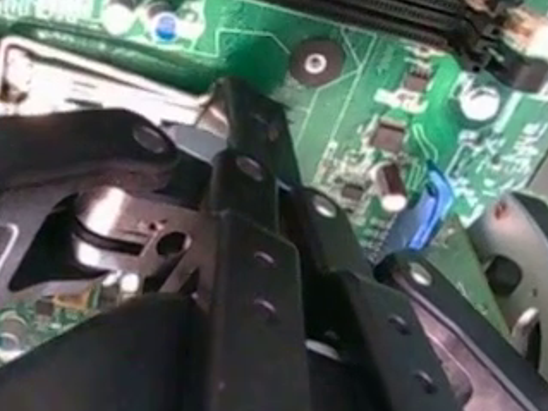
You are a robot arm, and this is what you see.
For this image, determine the depth of pixel 95,349. Give it in cm.
Answer: 8 cm.
Work out how far pixel 201,140 is from the camera's viewpoint. Give it in cm.
Answer: 13 cm.
How far back from the lens is pixel 164,236? Give it in cm.
Answer: 12 cm.
Out of pixel 237,104 and pixel 406,164, which one is the farther away?
Answer: Pixel 406,164.
Compare the depth of pixel 19,327 and pixel 9,152; which is closer to the camera?
Answer: Pixel 9,152.
